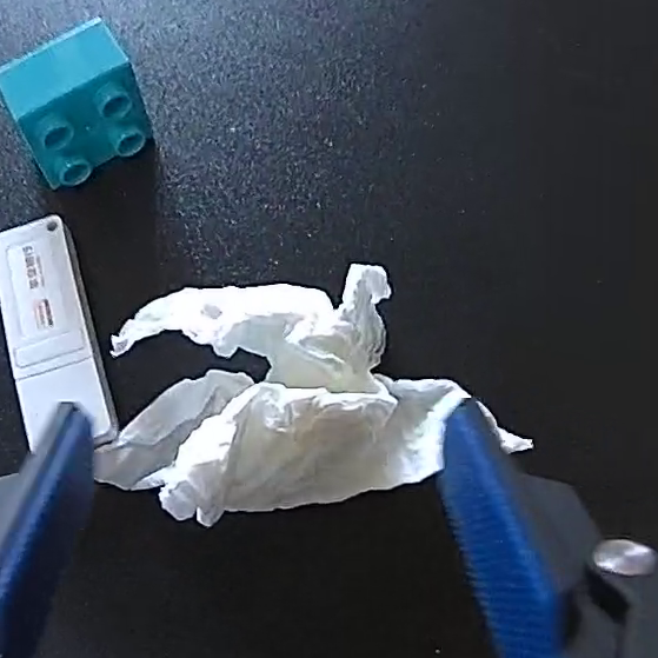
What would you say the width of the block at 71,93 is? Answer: About 1.2 inches.
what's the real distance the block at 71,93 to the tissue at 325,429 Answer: About 3.7 inches.
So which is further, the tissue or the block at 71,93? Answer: The block.
